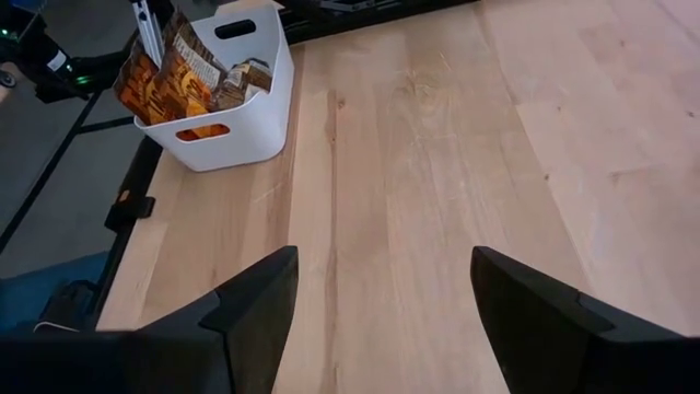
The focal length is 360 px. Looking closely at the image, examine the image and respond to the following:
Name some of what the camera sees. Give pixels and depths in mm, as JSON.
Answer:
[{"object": "white plastic tray", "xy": [236, 138], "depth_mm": 358}]

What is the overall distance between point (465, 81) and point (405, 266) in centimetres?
22.8

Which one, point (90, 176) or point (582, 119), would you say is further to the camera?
point (90, 176)

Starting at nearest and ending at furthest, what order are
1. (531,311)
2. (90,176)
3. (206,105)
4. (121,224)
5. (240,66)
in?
(531,311) < (206,105) < (121,224) < (240,66) < (90,176)

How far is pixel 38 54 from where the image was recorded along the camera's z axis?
1.771 feet

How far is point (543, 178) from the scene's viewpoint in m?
0.305

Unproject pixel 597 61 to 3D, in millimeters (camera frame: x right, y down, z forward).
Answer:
(255, -142, 365)

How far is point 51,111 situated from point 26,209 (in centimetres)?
87.8

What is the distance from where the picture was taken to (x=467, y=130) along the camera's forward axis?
0.354 m

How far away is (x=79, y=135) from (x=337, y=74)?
2.200m

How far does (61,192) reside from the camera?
1741 mm

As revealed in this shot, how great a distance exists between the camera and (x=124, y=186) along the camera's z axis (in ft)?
1.385

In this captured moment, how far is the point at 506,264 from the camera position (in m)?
0.091

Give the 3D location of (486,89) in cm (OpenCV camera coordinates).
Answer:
(14.4, -11.7, 38.0)

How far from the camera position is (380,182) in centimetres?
34.3

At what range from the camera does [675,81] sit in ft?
1.082

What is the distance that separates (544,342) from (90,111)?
8.840 feet

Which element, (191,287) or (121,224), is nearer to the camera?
(191,287)
